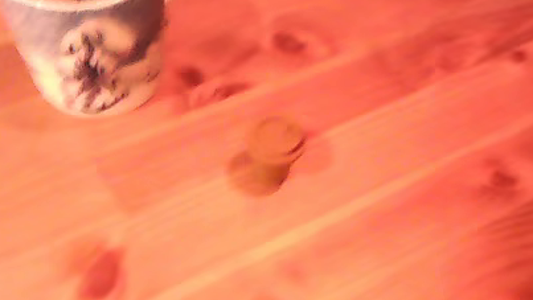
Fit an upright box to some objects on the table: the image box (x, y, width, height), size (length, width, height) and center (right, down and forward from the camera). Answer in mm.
1. small wooden knob: [230, 116, 76, 80]; [35, 24, 33]; [0, 4, 311] mm

